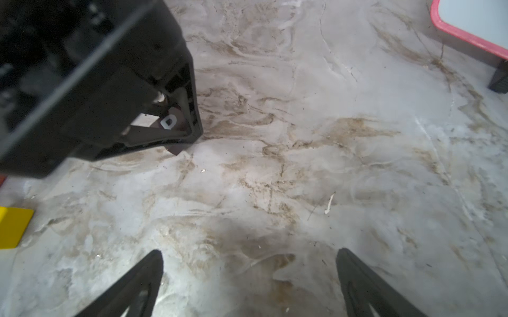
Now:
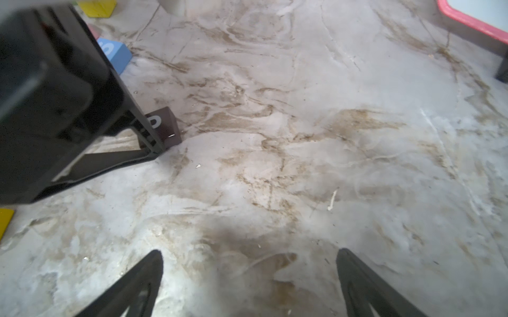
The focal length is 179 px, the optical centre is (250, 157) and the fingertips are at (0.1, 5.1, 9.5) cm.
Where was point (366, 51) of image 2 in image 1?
[363, 63]
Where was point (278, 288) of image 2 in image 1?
[277, 287]
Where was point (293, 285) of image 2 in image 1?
[291, 284]
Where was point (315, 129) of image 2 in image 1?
[313, 136]
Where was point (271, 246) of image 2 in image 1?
[270, 246]
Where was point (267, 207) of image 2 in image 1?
[267, 210]
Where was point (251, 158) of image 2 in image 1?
[252, 163]
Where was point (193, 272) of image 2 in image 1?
[197, 270]
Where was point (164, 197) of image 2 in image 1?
[171, 200]
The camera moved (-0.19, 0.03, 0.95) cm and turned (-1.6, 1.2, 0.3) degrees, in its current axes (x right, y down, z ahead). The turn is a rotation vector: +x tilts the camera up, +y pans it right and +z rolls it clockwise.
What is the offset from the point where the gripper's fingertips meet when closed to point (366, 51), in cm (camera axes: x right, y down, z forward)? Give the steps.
Match in image 1: (363, 63)
Lens distortion: small
With the camera's turn undone = (363, 63) rotated by (1.6, -1.2, -0.3) degrees = (359, 57)
Disparity in x = 359 − 366 = -7 px, too small to triangulate
Depth ≈ 18.8 cm
Right of the camera ≈ 12.3 cm
Down from the camera ≈ -10.4 cm
From the fingertips = (right, down, depth) − fingertips = (12.3, -10.4, 18.8) − (0.1, 5.1, 9.5) = (12.2, -15.5, 9.3) cm
Between the fingers? no
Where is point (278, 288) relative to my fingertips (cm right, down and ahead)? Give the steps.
Match in image 1: (277, 287)
Lens distortion: small
With the camera's turn undone = (277, 287) rotated by (1.6, -1.2, -0.3) degrees = (273, 279)
Disparity in y = 279 − 288 = -9 px, too small to triangulate
Depth ≈ 11.9 cm
Right of the camera ≈ 1.9 cm
Down from the camera ≈ 8.2 cm
From the fingertips = (right, down, depth) − fingertips = (1.9, 8.2, 11.9) − (0.1, 5.1, 9.5) = (1.8, 3.1, 2.4) cm
Between the fingers? no
